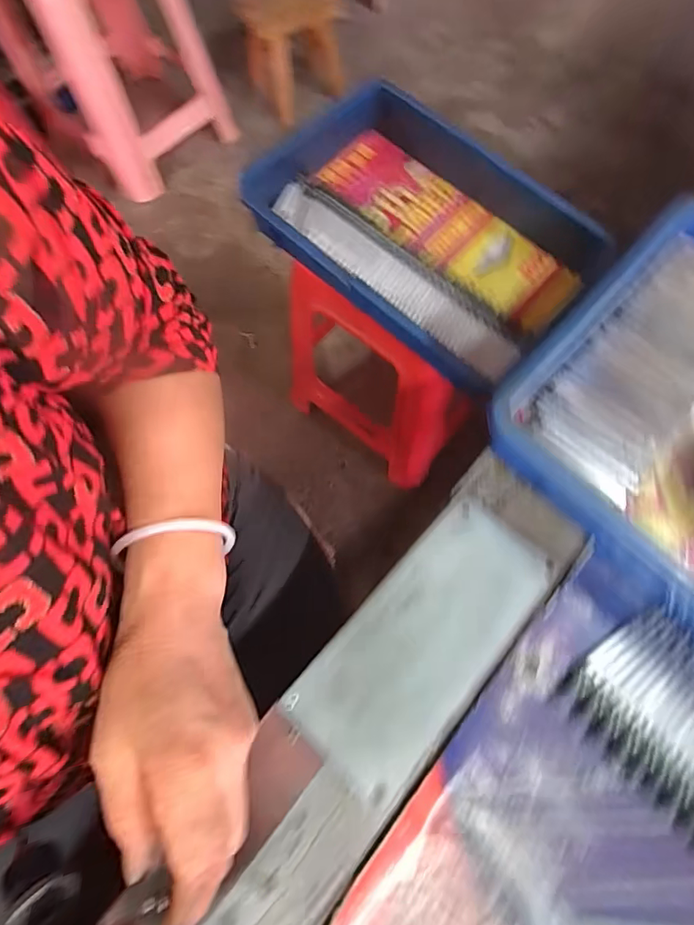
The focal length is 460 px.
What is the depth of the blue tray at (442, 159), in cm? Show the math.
Opposite edges: (240, 175), (502, 379)
Real size ≈ 45.1 cm
Size in the image = √((502 − 240)² + (379 − 175)²) = 332 px
Distance from the camera = focal length × real size ÷ size in the image = 460 × 45.1 ÷ 332 = 62.5 cm
